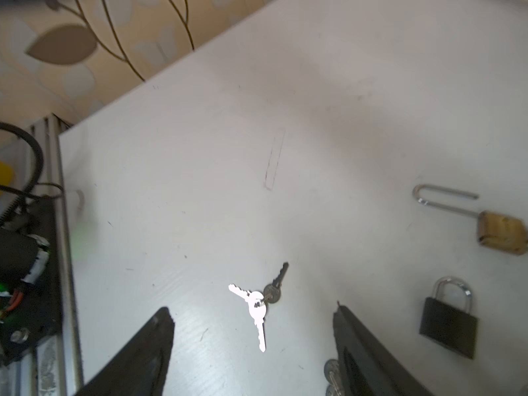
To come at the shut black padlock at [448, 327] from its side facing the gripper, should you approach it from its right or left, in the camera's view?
Left
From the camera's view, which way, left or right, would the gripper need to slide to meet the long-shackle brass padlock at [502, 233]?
Right
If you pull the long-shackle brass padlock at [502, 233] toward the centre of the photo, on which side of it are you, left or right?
Left
